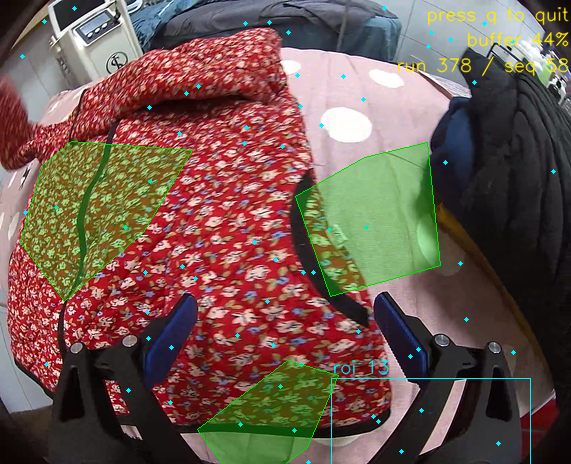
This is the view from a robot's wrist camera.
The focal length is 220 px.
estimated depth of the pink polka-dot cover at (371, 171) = 8.8 inches
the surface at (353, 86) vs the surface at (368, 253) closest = the surface at (368, 253)
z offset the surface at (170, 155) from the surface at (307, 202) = 1.4 inches
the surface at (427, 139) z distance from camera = 9.8 inches
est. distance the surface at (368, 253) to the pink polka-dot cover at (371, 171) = 3.7 inches
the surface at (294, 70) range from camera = 12.2 inches
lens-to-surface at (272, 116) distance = 8.9 inches
